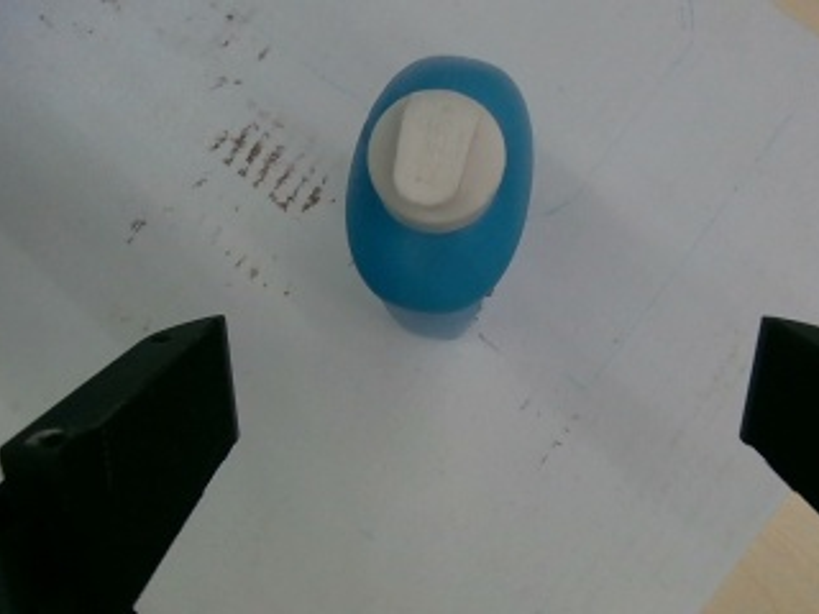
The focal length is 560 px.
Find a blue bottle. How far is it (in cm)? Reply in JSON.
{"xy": [438, 185], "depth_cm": 11.9}
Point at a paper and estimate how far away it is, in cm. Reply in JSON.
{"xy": [508, 469], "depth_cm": 30.8}
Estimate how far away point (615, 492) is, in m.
0.30
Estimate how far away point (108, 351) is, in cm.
31.9
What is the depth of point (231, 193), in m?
0.33
